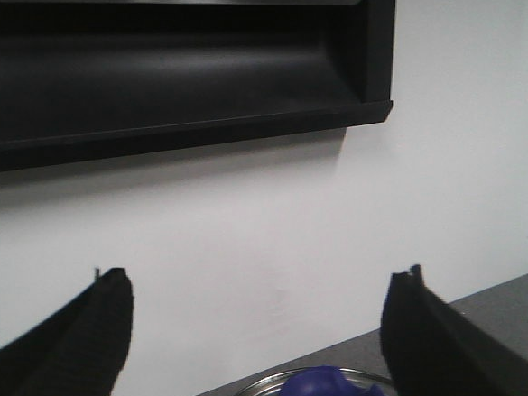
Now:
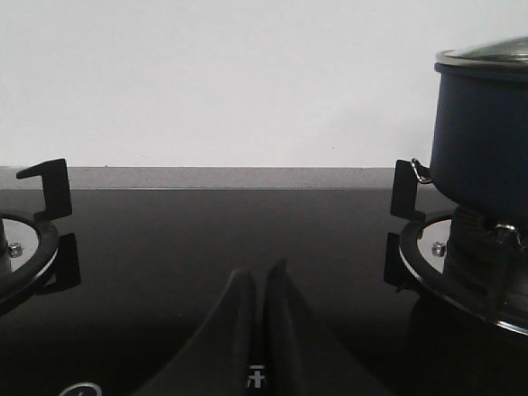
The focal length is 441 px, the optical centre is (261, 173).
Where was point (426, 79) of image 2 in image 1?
[212, 301]
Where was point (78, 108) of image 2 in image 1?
out of view
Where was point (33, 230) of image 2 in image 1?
out of view
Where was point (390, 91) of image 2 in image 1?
[176, 323]
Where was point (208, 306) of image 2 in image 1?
out of view
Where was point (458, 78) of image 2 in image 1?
out of view
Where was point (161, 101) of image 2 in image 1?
out of view
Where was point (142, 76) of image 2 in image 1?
out of view
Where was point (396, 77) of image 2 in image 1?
[180, 307]
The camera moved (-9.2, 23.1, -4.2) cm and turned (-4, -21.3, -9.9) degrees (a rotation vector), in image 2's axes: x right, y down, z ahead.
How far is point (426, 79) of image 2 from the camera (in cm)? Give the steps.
In image 1: (212, 301)
Lens distortion: small
Without the rotation = (212, 301) rotated by (4, 21.3, 9.9) degrees = (358, 274)
Parallax in y = 274 − 79 = 195 px
Pixels from centre = 274 − 173 = 101 px
Depth = (focal length × move down − pixels from centre × move ahead) ÷ parallax = (441 × 23.1 − 101 × (-4.2)) ÷ 195 = (10187.1 − (-424.2)) ÷ 195 = 10611.3 ÷ 195 = 54.4 cm
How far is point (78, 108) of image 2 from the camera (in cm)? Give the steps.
In image 1: out of view, so can't triangulate
Estimated depth ≈ 54.7 cm
